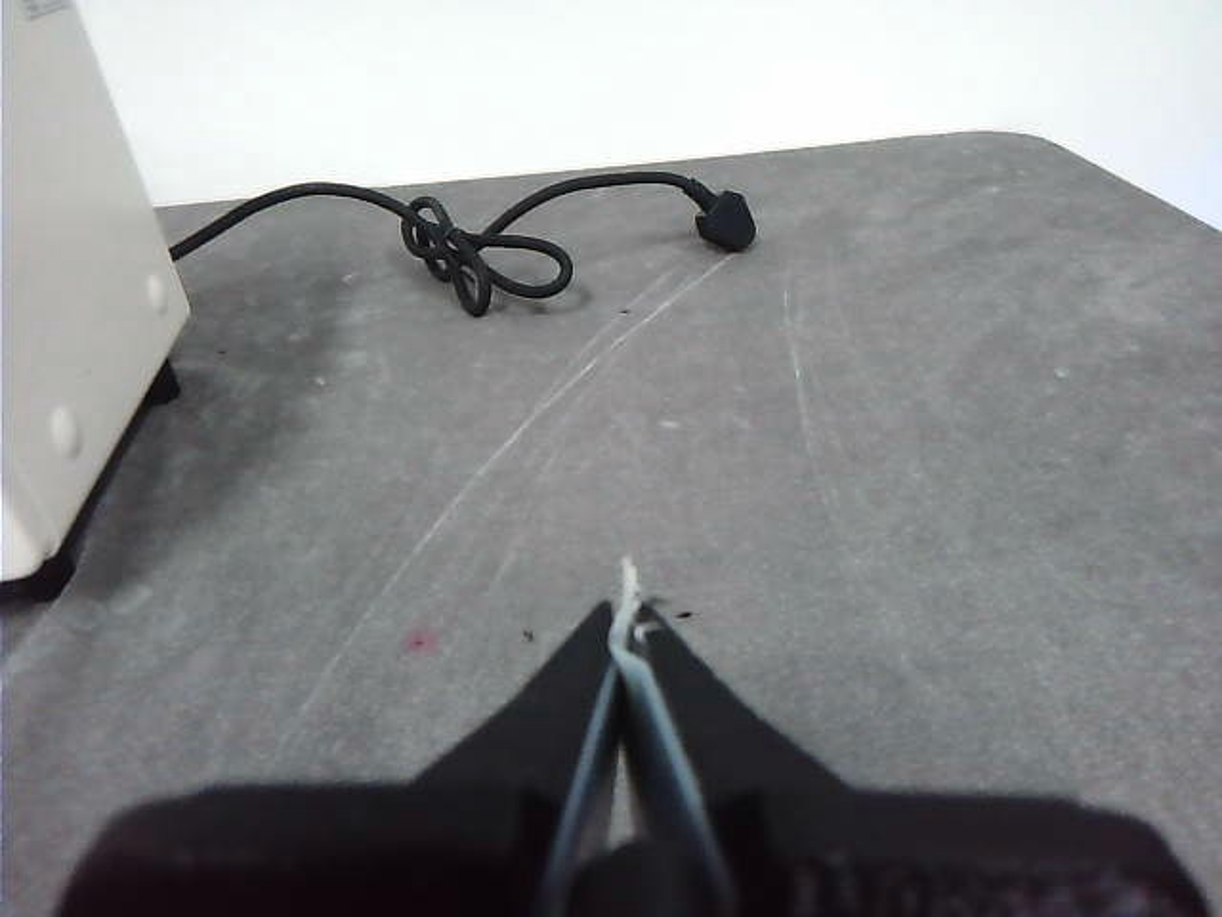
Prompt: Can you tell me whether the plug or the oven is closer to the camera? Use a full sentence.
Response: Looking at the plug and the oven, the camera sits closer to the oven.

Prompt: With the gripper opened to 5 cm, will the plug fit between the fingers? Answer yes or no.
Response: yes

Prompt: If I drew a straight line from the oven at (67, 287) to the plug at (724, 218), how long would it be? In centimeters, please. Use a full sentence.
Response: As the crow flies, the oven to the plug is 34.9 cm.

